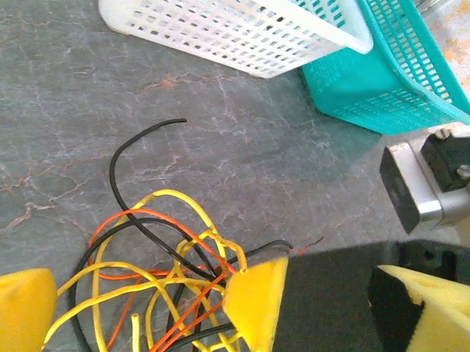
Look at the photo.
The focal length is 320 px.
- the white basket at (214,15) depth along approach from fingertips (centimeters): 18.9
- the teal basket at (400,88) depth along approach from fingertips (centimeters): 24.4
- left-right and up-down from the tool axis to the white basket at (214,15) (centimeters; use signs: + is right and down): [0.2, -7.0]
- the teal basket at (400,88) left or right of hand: right
